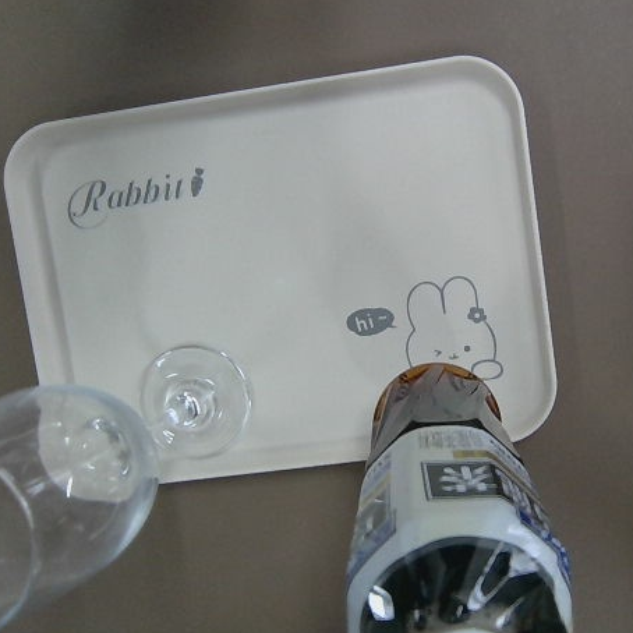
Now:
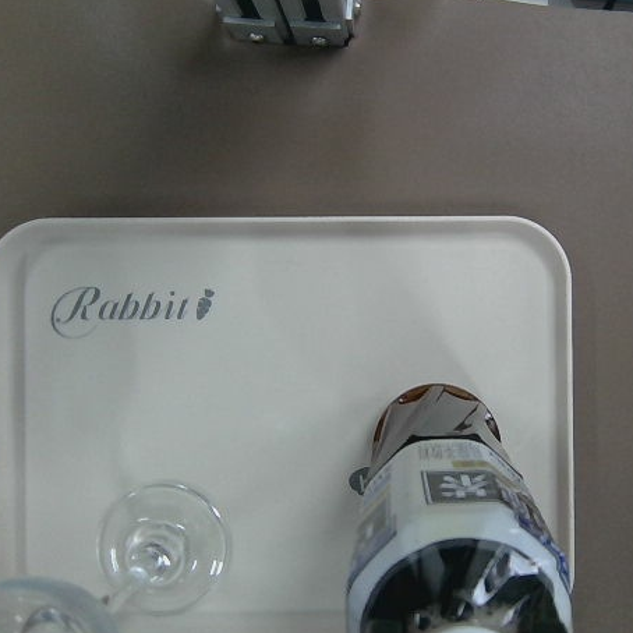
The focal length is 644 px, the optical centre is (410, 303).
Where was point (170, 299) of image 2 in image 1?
[167, 181]
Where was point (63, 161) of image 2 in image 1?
[54, 70]
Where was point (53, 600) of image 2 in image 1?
[87, 401]
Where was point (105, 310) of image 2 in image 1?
[112, 199]
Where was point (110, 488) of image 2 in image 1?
[142, 354]
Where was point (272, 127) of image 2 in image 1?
[232, 9]
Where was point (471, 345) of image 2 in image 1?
[441, 186]
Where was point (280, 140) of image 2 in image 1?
[241, 19]
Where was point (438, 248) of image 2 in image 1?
[399, 100]
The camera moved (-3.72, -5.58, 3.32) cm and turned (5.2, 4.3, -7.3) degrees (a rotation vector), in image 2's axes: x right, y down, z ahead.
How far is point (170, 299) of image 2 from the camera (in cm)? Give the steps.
Same point in image 1: (167, 181)
Lens distortion: small
Without the rotation = (167, 181) rotated by (-5.2, -4.3, 7.3) degrees = (129, 204)
Shift in y = 204 - 299 = -95 px
Pixels from centre = 204 - 303 = -99 px
Depth = (focal length · move down - pixels from centre · move ahead) / shift = (644 · (-5.58) - (-99) · 3.32) / (-95) = (-3593.52 - (-328.68)) / (-95) = -3264.84 / (-95) = 34.4 cm
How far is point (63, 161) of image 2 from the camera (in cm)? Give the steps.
Same point in image 1: (54, 70)
Lens distortion: small
Without the rotation = (54, 70) rotated by (-5.2, -4.3, 7.3) degrees = (31, 79)
Shift in y = 79 - 161 = -82 px
Pixels from centre = 79 - 303 = -224 px
Depth = (focal length · move down - pixels from centre · move ahead) / shift = (644 · (-5.58) - (-224) · 3.32) / (-82) = (-3593.52 - (-743.68)) / (-82) = -2849.84 / (-82) = 34.8 cm
